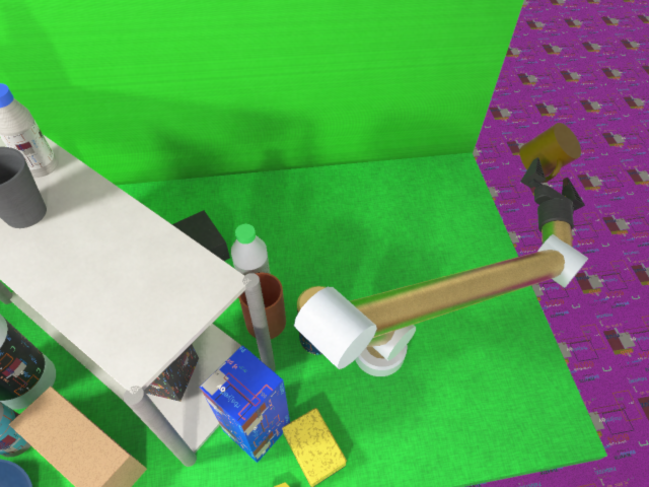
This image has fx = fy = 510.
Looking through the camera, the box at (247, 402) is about 61.6 centimeters away.
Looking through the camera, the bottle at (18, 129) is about 64.9 centimeters away.
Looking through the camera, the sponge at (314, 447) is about 73.6 centimeters away.
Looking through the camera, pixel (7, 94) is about 62.4 centimeters away.
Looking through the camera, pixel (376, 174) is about 110.2 centimeters away.
